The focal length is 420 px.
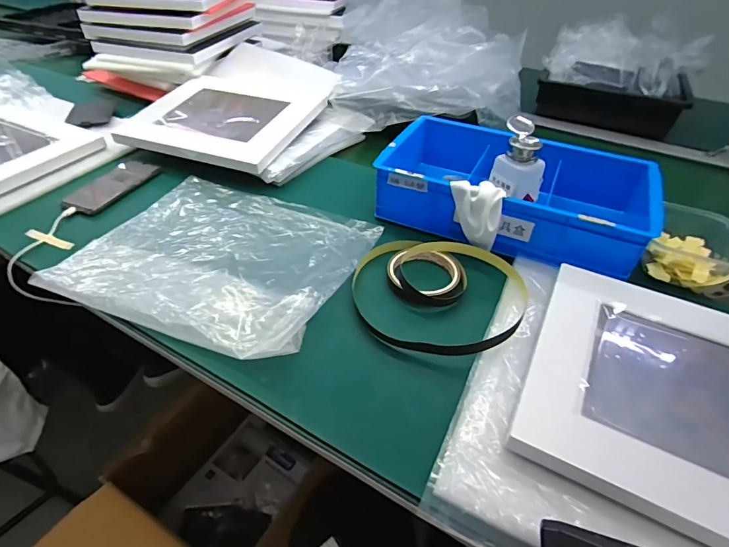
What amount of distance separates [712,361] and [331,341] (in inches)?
14.76

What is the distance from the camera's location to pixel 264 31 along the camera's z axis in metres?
1.088

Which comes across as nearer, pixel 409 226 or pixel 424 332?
pixel 424 332

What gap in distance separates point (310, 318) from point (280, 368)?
67 mm

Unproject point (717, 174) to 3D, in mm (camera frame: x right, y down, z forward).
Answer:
(681, -191, 830)

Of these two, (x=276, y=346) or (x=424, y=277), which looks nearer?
(x=276, y=346)

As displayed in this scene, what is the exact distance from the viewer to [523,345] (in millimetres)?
433

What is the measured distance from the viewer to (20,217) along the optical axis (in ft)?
2.010

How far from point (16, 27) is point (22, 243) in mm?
1050

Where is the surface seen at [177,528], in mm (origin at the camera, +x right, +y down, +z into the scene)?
(-399, 543, 894)

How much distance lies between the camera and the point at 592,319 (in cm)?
44.6

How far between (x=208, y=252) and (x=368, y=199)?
0.804ft

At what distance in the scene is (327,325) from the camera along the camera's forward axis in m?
0.467

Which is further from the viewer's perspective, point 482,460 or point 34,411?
point 34,411

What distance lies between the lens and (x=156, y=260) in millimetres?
539

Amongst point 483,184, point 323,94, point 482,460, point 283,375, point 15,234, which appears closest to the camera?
point 482,460

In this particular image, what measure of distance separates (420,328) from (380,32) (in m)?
0.895

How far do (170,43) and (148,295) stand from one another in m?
0.637

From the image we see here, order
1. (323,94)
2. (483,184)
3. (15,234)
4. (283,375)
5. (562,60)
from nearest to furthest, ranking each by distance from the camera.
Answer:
(283,375) → (483,184) → (15,234) → (323,94) → (562,60)

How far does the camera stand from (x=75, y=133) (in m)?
0.756

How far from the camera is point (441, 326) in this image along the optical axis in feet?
1.562

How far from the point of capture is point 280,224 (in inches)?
24.17

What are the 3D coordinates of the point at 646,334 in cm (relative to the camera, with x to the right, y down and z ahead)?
(28.6, 6.2, 43.6)
